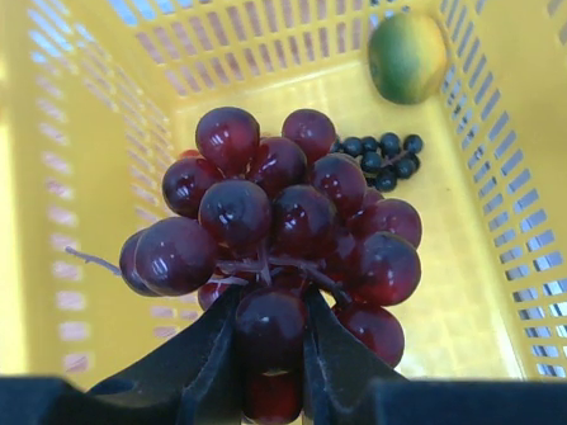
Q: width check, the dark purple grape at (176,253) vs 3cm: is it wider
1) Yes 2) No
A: 2)
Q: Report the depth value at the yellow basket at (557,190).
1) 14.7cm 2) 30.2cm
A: 2)
